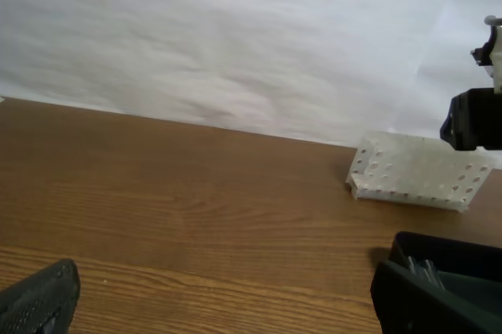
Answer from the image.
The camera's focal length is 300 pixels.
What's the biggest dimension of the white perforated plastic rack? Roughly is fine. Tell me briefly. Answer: Maybe 19 centimetres.
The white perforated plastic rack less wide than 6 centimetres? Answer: no
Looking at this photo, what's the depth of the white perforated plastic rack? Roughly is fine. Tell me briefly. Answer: About 44 centimetres from the camera.
